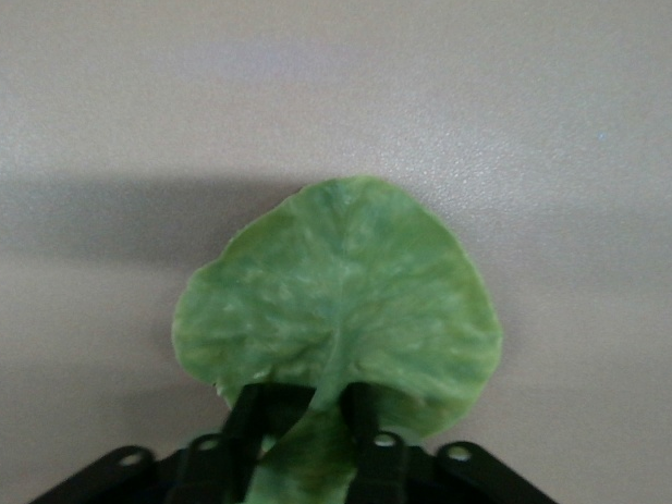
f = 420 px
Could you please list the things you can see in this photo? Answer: A green leaf-like item, black gripper fingers, a plain greyish surface.
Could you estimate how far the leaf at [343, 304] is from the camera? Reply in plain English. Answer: Around 142 millimetres.
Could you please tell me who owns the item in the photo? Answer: Sorry, the photo can't show that.
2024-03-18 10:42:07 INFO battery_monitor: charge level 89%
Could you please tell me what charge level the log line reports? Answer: The log line reports a charge level of 89%.
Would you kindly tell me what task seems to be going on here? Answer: A gripper seems to be picking up or holding an item above a plain surface.
